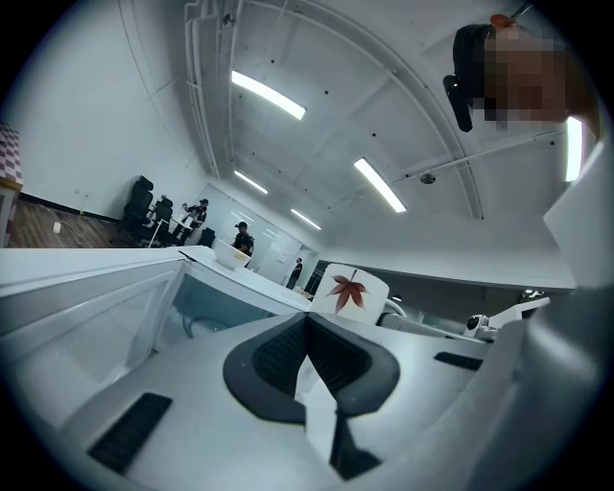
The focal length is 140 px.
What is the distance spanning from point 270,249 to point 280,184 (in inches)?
94.67

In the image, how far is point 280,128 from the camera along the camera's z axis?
9.327ft

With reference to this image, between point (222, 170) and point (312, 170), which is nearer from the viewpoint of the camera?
point (312, 170)

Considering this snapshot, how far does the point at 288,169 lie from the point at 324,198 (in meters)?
1.543

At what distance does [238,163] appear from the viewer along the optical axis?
4.852 metres

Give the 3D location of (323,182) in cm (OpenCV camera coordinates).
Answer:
(52.2, -177.1, 405.0)

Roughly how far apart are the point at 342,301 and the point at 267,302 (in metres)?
0.210

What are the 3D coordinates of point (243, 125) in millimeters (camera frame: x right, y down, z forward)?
(-1711, -3221, 3124)

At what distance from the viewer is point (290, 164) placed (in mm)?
3987

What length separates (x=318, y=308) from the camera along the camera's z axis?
143 millimetres

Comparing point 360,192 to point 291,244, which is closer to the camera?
point 360,192

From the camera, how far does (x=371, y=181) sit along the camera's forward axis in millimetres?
1989

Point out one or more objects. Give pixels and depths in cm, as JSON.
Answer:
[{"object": "cup", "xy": [349, 292], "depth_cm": 12.9}]

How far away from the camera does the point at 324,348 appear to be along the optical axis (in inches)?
3.31

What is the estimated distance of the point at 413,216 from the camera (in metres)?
3.115

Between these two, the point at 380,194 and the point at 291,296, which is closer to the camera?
the point at 291,296

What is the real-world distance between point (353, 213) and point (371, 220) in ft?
2.092

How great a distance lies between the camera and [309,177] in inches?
163.75
